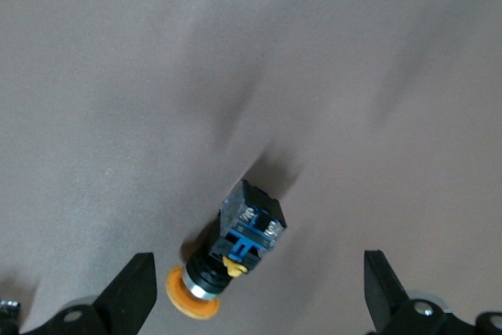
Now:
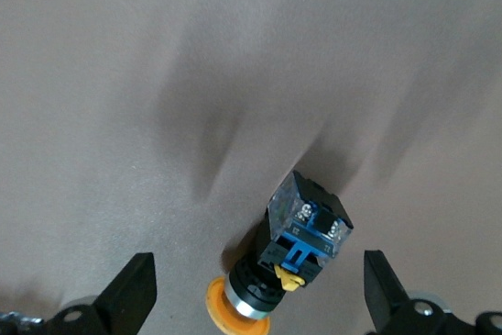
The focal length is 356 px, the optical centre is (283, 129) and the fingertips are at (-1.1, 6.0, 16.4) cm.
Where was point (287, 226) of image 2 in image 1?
[233, 225]
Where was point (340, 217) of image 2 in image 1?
[276, 218]
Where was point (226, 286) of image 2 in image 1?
[183, 273]
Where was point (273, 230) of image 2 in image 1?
[222, 228]
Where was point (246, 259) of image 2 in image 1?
[201, 251]
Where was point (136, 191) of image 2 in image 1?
[109, 193]
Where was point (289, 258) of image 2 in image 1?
[234, 250]
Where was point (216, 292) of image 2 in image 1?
[175, 278]
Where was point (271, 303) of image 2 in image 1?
[219, 286]
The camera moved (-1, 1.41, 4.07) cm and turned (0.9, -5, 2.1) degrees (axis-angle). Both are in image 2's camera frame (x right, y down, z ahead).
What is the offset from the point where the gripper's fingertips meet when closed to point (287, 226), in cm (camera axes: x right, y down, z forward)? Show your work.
In image 1: (233, 225)
Lens distortion: small
Corrected for the turn = (233, 225) rotated by (-0.9, 5, -2.1) degrees = (268, 231)
Parallax in x = 268 - 287 = -19 px
Pixels from centre = 268 - 283 = -15 px
Depth = (focal length · move right - pixels from centre · move ahead) / parallax = (356 · (-1) - (-15) · 4.07) / (-19) = (-356 - (-61.05)) / (-19) = -294.95 / (-19) = 15.5 cm
Right of the camera = (x - centre x) · depth / focal length = (287 - 283) · 15.5 / 356 = 0.2 cm
Down from the camera = (y - centre y) · depth / focal length = (226 - 129) · 15.5 / 356 = 4.2 cm
Offset = (right, down, depth) - fingertips = (0.2, 4.2, 15.5) - (-1.1, 6.0, 16.4) = (1.3, -1.8, -0.9) cm
If I closed now, would that point be between the fingertips? no
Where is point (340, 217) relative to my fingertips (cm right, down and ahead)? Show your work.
In image 1: (276, 218)
Lens distortion: small
Corrected for the turn = (276, 218) rotated by (-0.9, 5, -2.1) degrees = (311, 224)
Parallax in x = 311 - 340 = -29 px
Pixels from centre = 311 - 283 = 28 px
Depth = (focal length · move right - pixels from centre · move ahead) / parallax = (356 · (-1) - 28 · 4.07) / (-29) = (-356 - 113.96) / (-29) = -469.96 / (-29) = 16.2 cm
Right of the camera = (x - centre x) · depth / focal length = (340 - 283) · 16.2 / 356 = 2.6 cm
Down from the camera = (y - centre y) · depth / focal length = (217 - 129) · 16.2 / 356 = 4.0 cm
Offset = (right, down, depth) - fingertips = (2.6, 4.0, 16.2) - (-1.1, 6.0, 16.4) = (3.7, -2.0, -0.2) cm
If I closed now, would that point be between the fingertips? no
